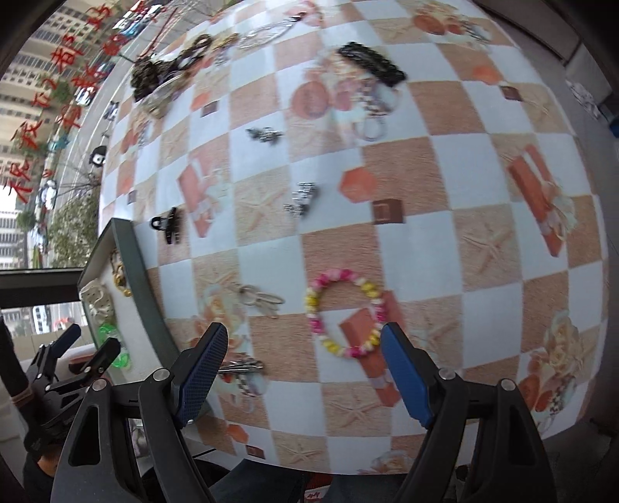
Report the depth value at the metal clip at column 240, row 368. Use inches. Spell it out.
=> Nine inches
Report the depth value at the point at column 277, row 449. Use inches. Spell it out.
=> Eight inches
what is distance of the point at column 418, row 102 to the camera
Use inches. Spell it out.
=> Six inches
